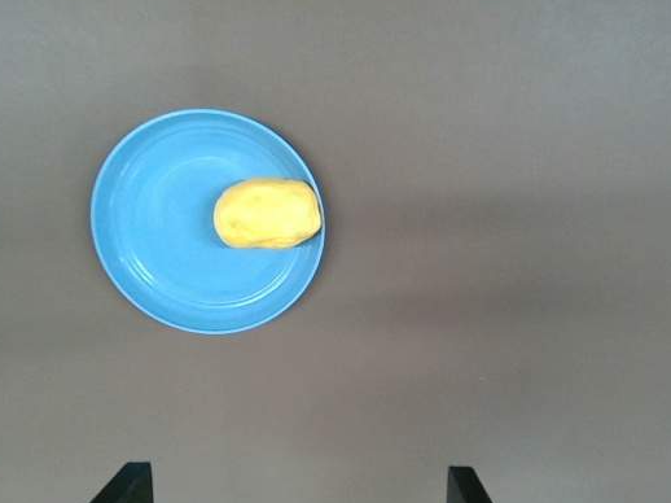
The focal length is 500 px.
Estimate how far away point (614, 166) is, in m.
0.472
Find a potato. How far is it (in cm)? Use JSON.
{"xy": [268, 214], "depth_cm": 41.3}
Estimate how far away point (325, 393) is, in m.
0.529
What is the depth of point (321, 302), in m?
0.493
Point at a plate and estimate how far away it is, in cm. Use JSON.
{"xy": [166, 239], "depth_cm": 45.1}
